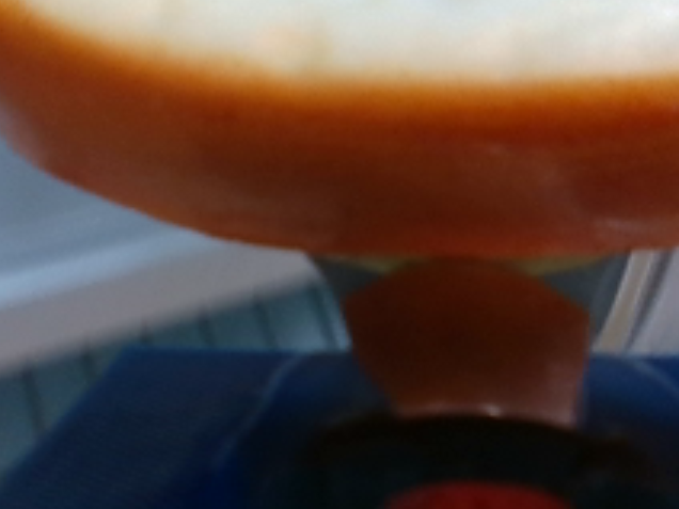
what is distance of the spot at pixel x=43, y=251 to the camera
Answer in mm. 194 mm
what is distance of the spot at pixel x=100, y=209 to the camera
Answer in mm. 197 mm
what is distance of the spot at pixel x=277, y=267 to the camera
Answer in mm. 213 mm
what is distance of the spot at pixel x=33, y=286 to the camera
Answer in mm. 196 mm
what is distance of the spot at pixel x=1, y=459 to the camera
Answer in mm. 288 mm
